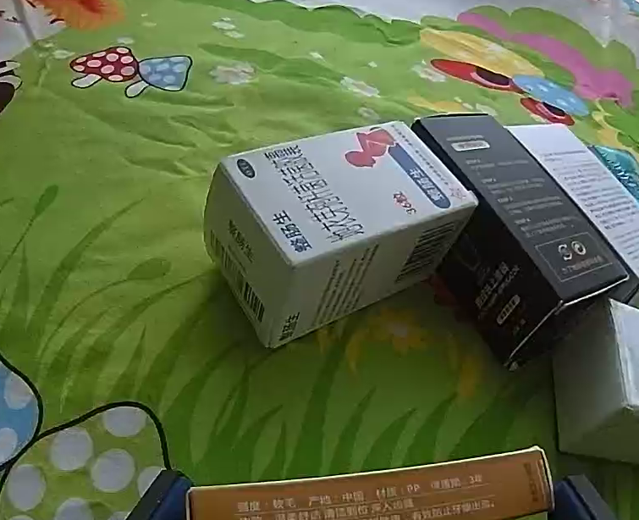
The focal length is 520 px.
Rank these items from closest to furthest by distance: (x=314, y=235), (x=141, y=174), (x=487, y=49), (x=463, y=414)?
(x=314, y=235)
(x=463, y=414)
(x=141, y=174)
(x=487, y=49)

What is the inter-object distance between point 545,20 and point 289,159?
338mm

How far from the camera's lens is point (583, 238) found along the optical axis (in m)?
0.15

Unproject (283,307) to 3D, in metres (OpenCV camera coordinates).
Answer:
(-0.009, 0.012, 0.130)

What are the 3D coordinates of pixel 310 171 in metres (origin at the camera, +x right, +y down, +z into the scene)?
(-0.003, -0.024, 0.140)

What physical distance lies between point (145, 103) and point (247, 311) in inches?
4.77

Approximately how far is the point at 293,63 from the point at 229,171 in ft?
0.47

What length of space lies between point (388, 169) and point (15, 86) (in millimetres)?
187

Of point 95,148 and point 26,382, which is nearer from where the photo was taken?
point 26,382

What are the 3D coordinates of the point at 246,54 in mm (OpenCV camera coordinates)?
(-39, -107, 254)

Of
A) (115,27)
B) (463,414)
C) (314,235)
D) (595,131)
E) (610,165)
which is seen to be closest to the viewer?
(314,235)

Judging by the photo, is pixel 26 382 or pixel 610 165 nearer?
pixel 26 382

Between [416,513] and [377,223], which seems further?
[377,223]

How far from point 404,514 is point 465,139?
12.6cm

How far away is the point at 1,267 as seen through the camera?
150mm

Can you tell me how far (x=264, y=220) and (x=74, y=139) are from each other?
118 millimetres

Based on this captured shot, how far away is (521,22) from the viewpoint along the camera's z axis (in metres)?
0.36

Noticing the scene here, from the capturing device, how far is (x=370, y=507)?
3.57 inches

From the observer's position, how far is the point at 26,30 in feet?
0.78

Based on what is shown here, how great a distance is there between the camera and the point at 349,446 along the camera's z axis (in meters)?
0.13

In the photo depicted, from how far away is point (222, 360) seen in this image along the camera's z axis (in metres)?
0.14

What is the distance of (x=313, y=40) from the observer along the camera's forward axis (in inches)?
10.92

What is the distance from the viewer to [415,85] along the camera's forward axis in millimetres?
268
